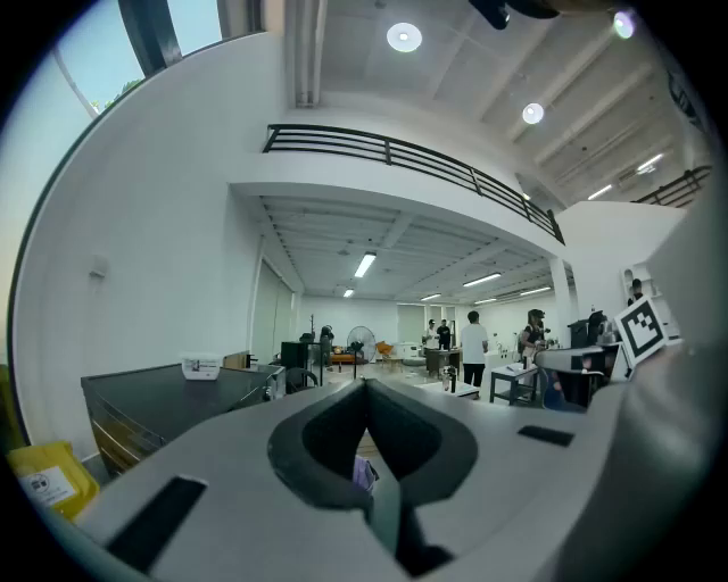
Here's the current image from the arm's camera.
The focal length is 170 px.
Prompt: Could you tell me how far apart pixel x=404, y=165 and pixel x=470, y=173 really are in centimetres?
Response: 131 cm

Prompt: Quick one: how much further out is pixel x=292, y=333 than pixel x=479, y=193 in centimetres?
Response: 301 cm

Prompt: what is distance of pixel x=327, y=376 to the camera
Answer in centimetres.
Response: 360 cm

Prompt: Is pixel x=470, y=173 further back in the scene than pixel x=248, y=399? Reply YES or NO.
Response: YES

